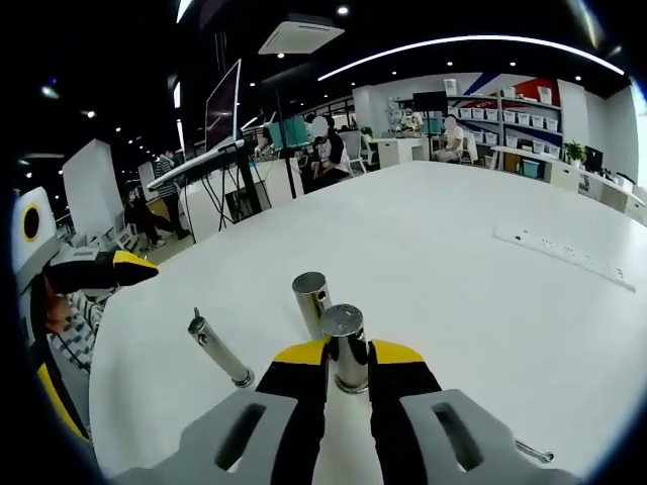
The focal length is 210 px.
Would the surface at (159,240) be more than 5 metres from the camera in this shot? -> No
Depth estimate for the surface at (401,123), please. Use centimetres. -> About 371.1 centimetres.
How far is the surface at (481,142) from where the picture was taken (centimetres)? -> Its depth is about 349.3 centimetres.
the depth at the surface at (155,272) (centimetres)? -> That's 29.7 centimetres.
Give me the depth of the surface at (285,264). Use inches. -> Somewhere near 10.4 inches.
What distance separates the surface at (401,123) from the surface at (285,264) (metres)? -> Approximately 4.493 metres.
